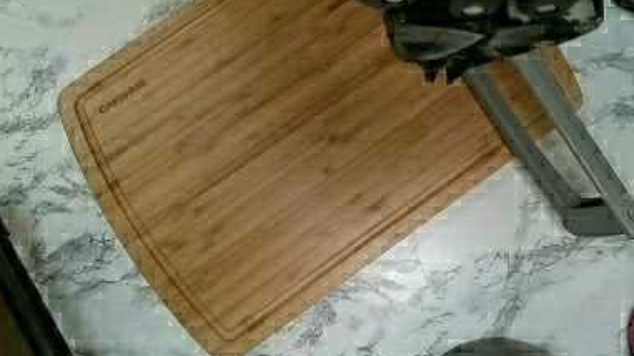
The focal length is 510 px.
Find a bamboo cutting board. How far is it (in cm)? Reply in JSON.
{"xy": [270, 167], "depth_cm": 46.2}
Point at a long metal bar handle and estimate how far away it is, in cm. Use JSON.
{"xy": [523, 142], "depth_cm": 44.0}
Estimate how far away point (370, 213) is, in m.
0.455
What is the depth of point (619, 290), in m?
0.455
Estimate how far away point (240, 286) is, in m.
0.451
